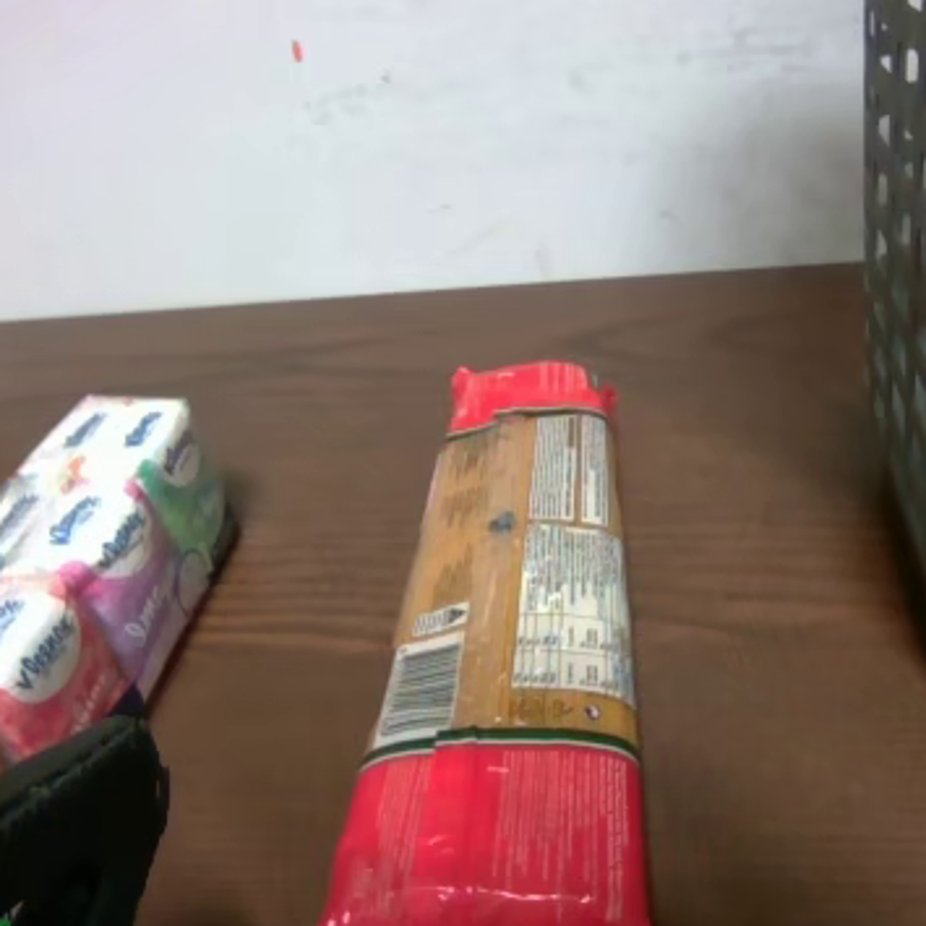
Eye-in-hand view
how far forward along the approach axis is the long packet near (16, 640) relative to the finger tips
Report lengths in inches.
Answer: 5.5 inches from the fingertips.
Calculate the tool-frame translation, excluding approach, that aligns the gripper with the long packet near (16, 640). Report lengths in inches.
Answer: Go 6.7 inches to the left and 3.5 inches down.
